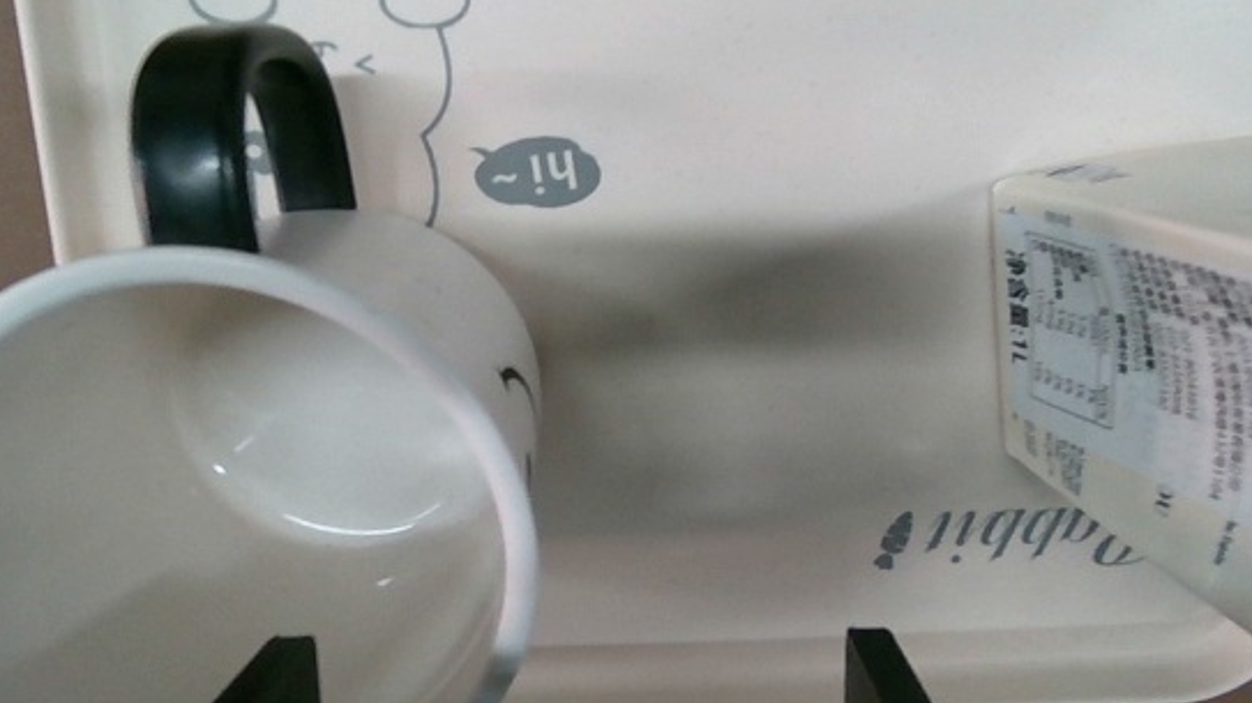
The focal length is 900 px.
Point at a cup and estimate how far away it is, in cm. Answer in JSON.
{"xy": [213, 441], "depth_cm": 20.9}
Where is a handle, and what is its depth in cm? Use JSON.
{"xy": [199, 79], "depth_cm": 13.0}
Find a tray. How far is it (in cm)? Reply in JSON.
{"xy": [706, 49], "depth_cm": 19.9}
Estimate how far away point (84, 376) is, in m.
0.15
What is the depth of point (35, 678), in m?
0.14
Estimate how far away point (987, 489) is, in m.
0.23
